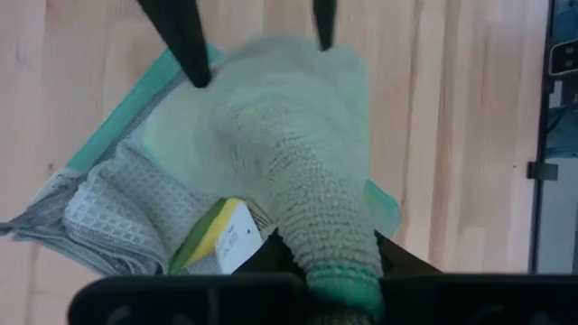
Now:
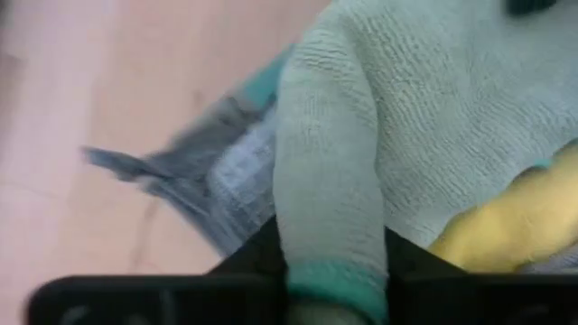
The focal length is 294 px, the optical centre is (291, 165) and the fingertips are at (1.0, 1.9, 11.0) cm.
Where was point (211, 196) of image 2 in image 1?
[66, 229]
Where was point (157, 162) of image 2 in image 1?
[17, 222]
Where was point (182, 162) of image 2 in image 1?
[36, 217]
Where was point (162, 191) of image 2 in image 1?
[25, 236]
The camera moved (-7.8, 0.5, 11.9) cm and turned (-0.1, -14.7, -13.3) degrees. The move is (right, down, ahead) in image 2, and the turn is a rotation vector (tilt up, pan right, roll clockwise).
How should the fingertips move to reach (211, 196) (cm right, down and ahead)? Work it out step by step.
In image 1: (66, 229)
Lens distortion: too large to triangulate
Depth by eye ≈ 10.3 cm
Right of the camera = (x − centre x) × depth ÷ focal length = (211 − 291) × 10.3 ÷ 294 = -2.8 cm
Down from the camera = (y − centre y) × depth ÷ focal length = (196 − 165) × 10.3 ÷ 294 = 1.1 cm
Offset = (right, down, depth) − fingertips = (-2.8, 1.1, 10.3) − (1.0, 1.9, 11.0) = (-3.8, -0.8, -0.7) cm
Is that point where the fingertips would close? maybe
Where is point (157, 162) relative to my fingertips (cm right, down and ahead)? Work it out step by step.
In image 1: (17, 222)
Lens distortion: small, but the shift is too small to rely on once the turn is undone
Depth by eye ≈ 10.4 cm
Right of the camera = (x − centre x) × depth ÷ focal length = (157 − 291) × 10.4 ÷ 294 = -4.7 cm
Down from the camera = (y − centre y) × depth ÷ focal length = (162 − 165) × 10.4 ÷ 294 = -0.1 cm
Offset = (right, down, depth) − fingertips = (-4.7, -0.1, 10.4) − (1.0, 1.9, 11.0) = (-5.7, -2.0, -0.6) cm
Is that point where the fingertips would close? no
